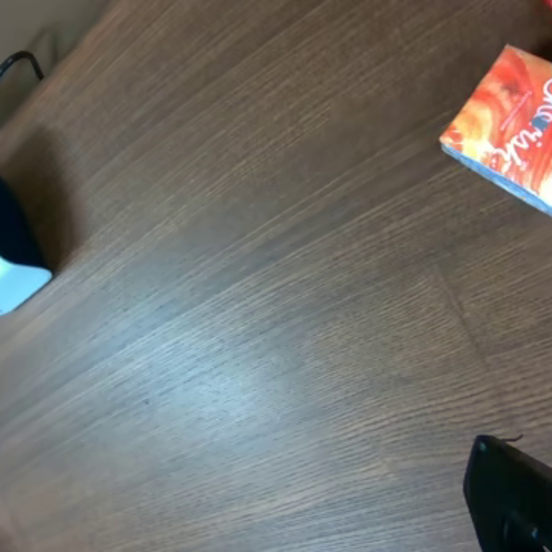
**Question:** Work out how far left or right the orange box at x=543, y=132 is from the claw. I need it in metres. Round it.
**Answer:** Should be 0.14 m to the right.

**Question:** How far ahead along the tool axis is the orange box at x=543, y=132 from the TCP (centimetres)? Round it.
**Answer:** Something like 15 cm.

